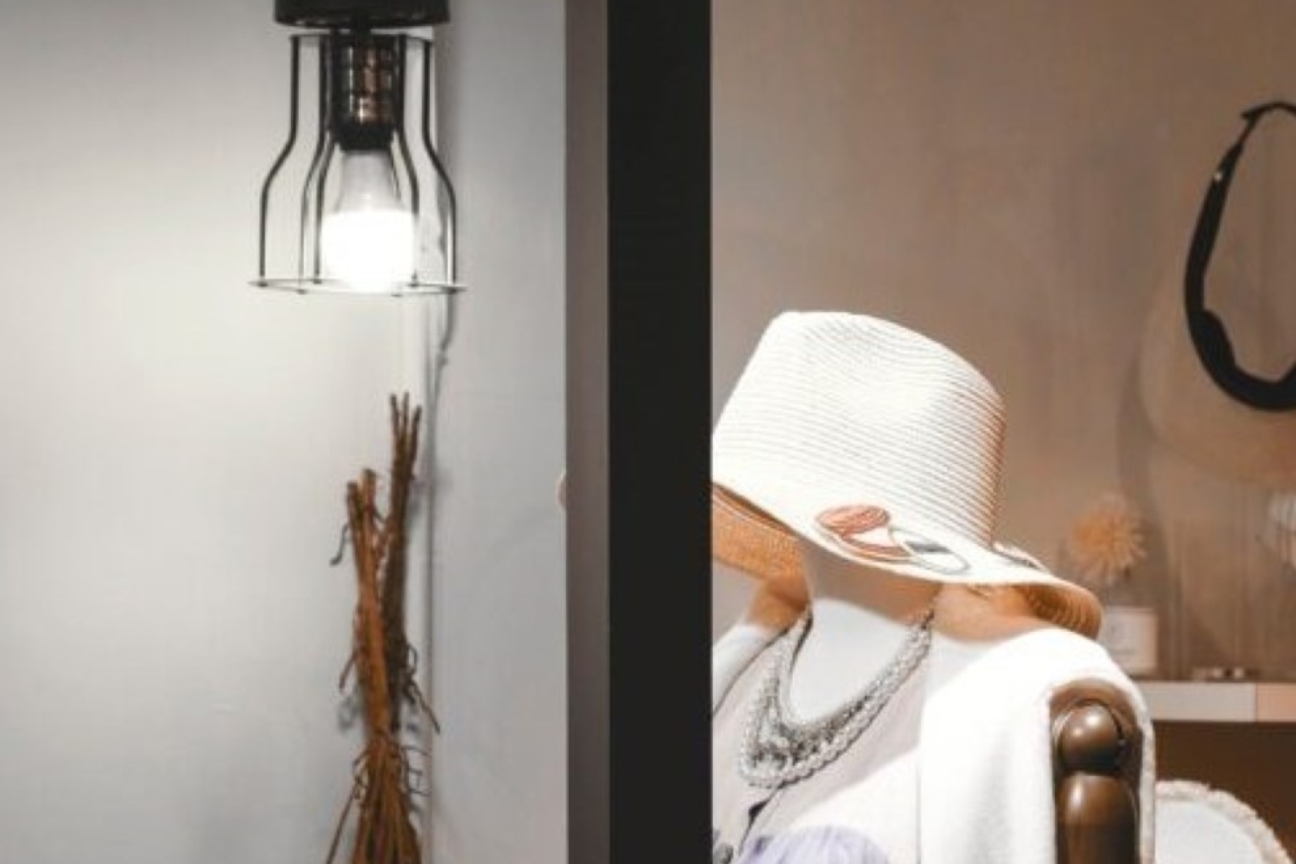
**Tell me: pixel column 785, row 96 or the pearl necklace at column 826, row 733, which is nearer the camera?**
the pearl necklace at column 826, row 733

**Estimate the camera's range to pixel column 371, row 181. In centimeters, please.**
around 174.1 centimeters

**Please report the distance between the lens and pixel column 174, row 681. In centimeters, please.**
around 171.2 centimeters

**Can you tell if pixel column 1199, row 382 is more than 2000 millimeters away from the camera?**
yes

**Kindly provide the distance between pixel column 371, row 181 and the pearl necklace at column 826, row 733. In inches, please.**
around 38.9 inches

